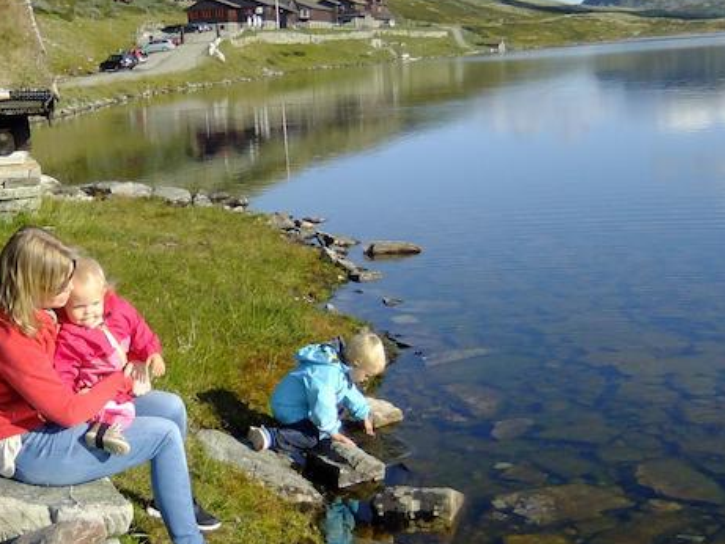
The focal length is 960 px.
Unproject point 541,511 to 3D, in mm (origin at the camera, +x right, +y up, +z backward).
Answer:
(1773, -2431, -10056)

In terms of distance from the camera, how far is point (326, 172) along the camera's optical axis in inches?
1444

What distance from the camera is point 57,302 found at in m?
6.54

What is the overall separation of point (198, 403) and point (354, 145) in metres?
33.0

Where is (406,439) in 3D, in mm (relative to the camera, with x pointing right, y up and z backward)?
(505, -2072, -12033)

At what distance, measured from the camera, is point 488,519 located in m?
9.88

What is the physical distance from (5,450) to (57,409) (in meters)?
0.57

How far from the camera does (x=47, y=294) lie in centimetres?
645

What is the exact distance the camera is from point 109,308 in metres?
7.37

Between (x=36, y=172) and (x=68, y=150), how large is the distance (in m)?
23.3

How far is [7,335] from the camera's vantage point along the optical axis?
6.46m

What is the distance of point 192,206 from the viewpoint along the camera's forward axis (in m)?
27.1

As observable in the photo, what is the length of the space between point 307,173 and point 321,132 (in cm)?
1360

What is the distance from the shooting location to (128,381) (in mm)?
7211

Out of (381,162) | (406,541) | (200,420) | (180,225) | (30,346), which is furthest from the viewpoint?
(381,162)

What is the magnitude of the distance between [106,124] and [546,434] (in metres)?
48.0

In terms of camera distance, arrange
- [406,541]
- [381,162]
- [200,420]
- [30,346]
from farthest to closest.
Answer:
1. [381,162]
2. [200,420]
3. [406,541]
4. [30,346]

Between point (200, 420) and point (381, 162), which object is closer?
point (200, 420)

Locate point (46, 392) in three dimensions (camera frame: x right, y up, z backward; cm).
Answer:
(-222, -85, -649)

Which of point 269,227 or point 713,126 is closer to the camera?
point 269,227

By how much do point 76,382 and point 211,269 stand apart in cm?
1136

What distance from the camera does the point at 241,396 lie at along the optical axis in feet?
41.2

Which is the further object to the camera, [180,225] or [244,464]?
[180,225]
